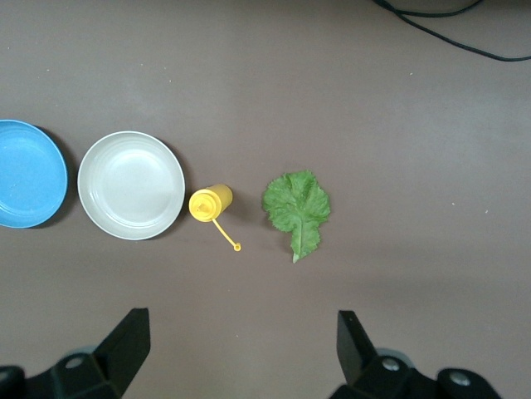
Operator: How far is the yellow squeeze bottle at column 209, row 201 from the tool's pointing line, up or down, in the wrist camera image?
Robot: Up 1.0 inches
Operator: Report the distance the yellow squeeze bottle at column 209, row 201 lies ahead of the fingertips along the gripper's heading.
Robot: Approx. 11.5 inches
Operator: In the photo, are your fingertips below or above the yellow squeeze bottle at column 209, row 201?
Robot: Below
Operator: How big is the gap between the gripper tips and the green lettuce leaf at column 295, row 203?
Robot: Approx. 17.0 inches
